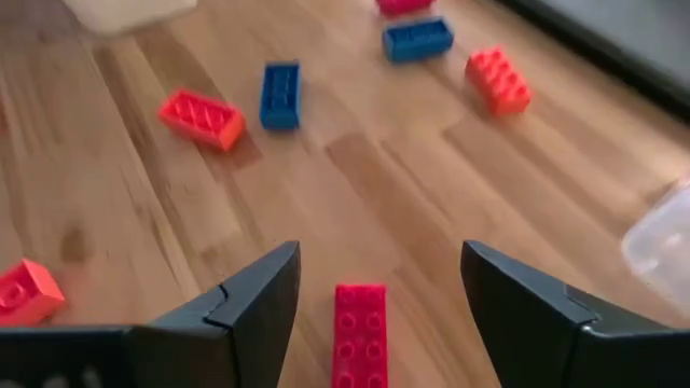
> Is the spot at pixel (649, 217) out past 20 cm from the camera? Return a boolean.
true
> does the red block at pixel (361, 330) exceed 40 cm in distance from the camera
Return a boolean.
false
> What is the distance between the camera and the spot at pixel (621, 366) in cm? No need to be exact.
5
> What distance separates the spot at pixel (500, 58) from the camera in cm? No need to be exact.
32
